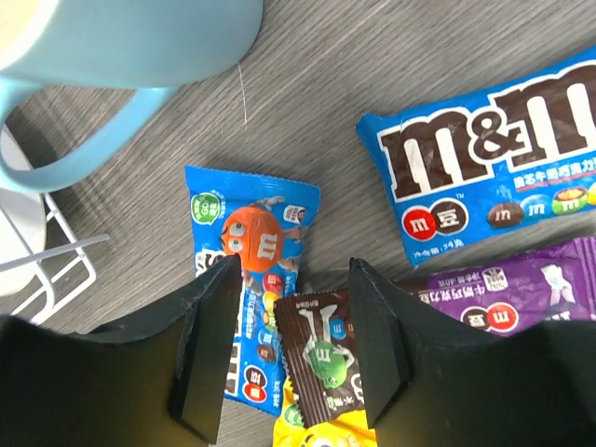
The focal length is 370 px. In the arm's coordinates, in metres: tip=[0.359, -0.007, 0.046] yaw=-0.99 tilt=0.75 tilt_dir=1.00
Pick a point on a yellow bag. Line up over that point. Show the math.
Yellow bag: at (345, 432)
Spot straight below the gripper: (315, 248)
Gap right in the picture ≈ 0.021 m
Gap up in the picture ≈ -0.086 m
Picture right, in the arm's axes = (cos(yaw), sin(yaw)) = (cos(-0.99), sin(-0.99)) = (0.549, -0.836)
Picture up, in the arm's axes = (-sin(yaw), cos(yaw)) = (0.836, 0.549)
Move = gap right * picture right + gap up * picture up = 0.021 * (0.549, -0.836) + (-0.086) * (0.836, 0.549) = (-0.060, -0.065) m
New position = tip + move = (0.359, -0.007) + (-0.060, -0.065) = (0.299, -0.072) m
Length of the move = sqrt((-0.060)^2 + (-0.065)^2) = 0.088 m
Lined up before moving (within 0.02 m)? 0.088 >= 0.02, so no
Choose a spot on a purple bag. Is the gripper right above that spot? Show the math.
Purple bag: at (504, 297)
Spot straight below the gripper: (315, 248)
Gap right in the picture ≈ 0.081 m
Gap up in the picture ≈ -0.008 m
Picture right, in the arm's axes = (cos(yaw), sin(yaw)) = (cos(-0.99), sin(-0.99)) = (0.549, -0.836)
Picture up, in the arm's axes = (-sin(yaw), cos(yaw)) = (0.836, 0.549)
Move = gap right * picture right + gap up * picture up = 0.081 * (0.549, -0.836) + (-0.008) * (0.836, 0.549) = (0.038, -0.072) m
New position = tip + move = (0.359, -0.007) + (0.038, -0.072) = (0.397, -0.079) m
Length of the move = sqrt(0.038^2 + (-0.072)^2) = 0.081 m
Lined up (within 0.02 m)? 0.081 >= 0.02, so no
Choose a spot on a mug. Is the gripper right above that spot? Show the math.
Mug: at (152, 47)
Spot straight below the gripper: (315, 248)
Gap right in the picture ≈ -0.027 m
Gap up in the picture ≈ 0.077 m
Picture right, in the arm's axes = (cos(yaw), sin(yaw)) = (cos(-0.99), sin(-0.99)) = (0.549, -0.836)
Picture up, in the arm's axes = (-sin(yaw), cos(yaw)) = (0.836, 0.549)
Move = gap right * picture right + gap up * picture up = -0.027 * (0.549, -0.836) + 0.077 * (0.836, 0.549) = (0.050, 0.065) m
New position = tip + move = (0.359, -0.007) + (0.050, 0.065) = (0.409, 0.058) m
Length of the move = sqrt(0.050^2 + 0.065^2) = 0.082 m
Lined up (within 0.02 m)? 0.082 >= 0.02, so no
